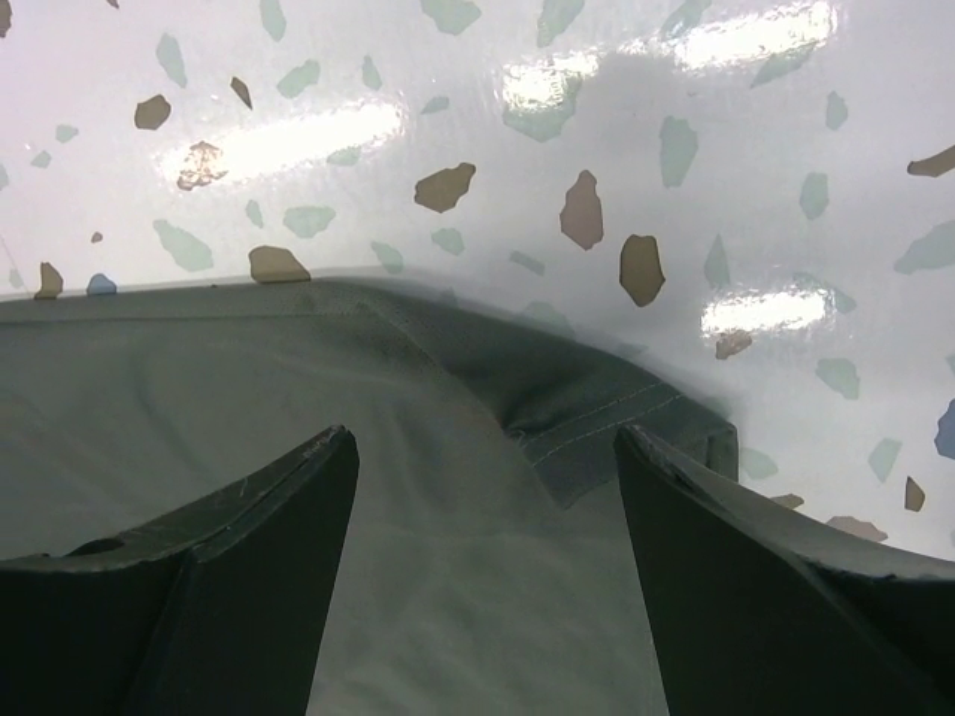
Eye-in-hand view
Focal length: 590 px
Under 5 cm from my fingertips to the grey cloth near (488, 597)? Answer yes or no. No.
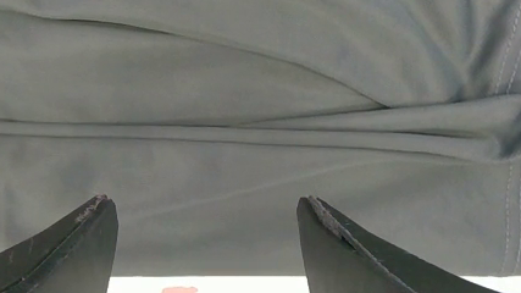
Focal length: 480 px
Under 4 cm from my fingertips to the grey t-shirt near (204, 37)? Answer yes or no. No.
